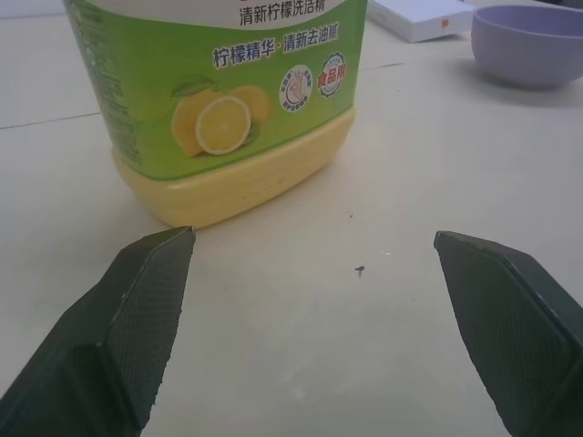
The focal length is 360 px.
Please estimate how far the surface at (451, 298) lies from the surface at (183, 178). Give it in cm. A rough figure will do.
That's roughly 12 centimetres.
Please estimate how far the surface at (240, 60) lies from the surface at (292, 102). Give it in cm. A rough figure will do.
That's roughly 4 centimetres.
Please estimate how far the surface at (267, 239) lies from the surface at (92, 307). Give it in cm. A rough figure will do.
That's roughly 13 centimetres.
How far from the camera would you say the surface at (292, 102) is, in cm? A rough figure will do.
The surface at (292, 102) sits about 17 centimetres away.
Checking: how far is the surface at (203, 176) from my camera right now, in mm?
It's about 166 millimetres away.
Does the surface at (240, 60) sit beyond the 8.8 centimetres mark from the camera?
yes
